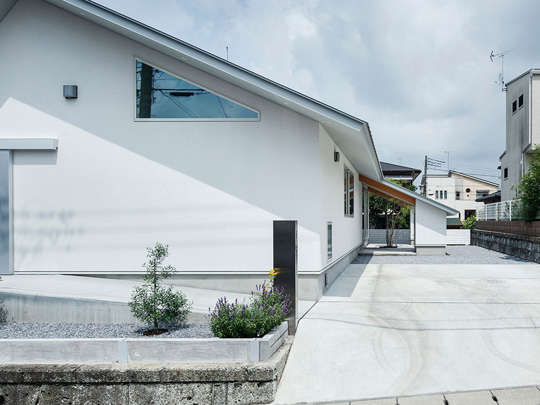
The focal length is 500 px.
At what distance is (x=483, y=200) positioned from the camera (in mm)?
42910

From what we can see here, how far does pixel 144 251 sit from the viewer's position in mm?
8746

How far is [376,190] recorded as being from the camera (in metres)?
18.7

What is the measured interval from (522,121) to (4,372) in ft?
77.0

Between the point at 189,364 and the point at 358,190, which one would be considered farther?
the point at 358,190

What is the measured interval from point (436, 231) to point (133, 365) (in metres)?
13.9

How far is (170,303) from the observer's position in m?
6.52

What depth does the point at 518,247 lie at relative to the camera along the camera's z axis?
16.9 meters

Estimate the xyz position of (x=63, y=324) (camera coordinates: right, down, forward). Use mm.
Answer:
(-2910, 1716, 6925)

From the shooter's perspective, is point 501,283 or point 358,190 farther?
point 358,190

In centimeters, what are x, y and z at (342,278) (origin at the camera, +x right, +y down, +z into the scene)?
(157, 168, 1165)

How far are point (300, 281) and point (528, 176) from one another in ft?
36.1

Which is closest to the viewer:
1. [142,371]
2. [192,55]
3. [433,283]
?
[142,371]

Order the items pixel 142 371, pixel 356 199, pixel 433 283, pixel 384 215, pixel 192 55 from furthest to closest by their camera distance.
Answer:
pixel 384 215 > pixel 356 199 > pixel 433 283 > pixel 192 55 > pixel 142 371

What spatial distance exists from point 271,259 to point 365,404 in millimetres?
3805

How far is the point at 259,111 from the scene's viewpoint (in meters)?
8.59

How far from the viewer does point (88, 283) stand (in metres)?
8.28

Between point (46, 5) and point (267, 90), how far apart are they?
441 centimetres

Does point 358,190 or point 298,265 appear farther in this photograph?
point 358,190

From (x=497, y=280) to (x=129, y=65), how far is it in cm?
862

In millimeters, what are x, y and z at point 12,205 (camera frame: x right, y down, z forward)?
(-4628, 72, 8583)

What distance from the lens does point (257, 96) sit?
858 cm

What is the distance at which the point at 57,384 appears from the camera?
5.30 meters
